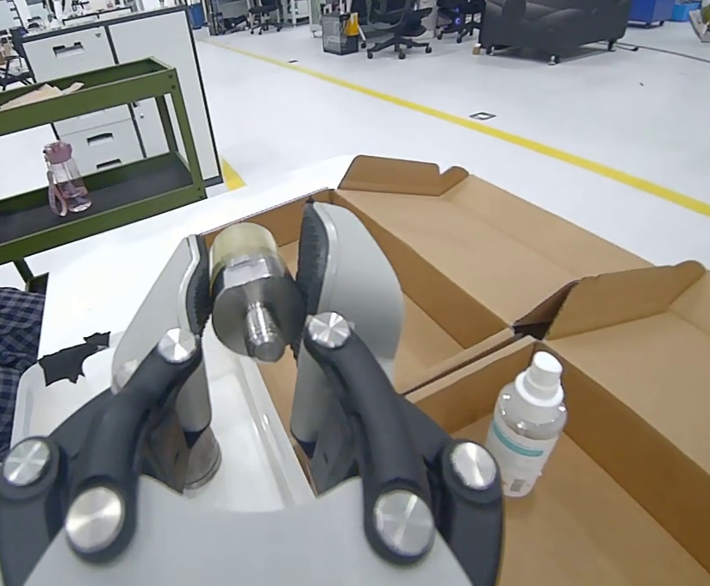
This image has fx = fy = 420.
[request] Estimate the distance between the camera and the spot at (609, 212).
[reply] Roughly 1.71m.
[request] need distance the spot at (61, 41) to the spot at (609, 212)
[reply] Approximately 2.31m.
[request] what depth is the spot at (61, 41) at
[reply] 1.37m, roughly.
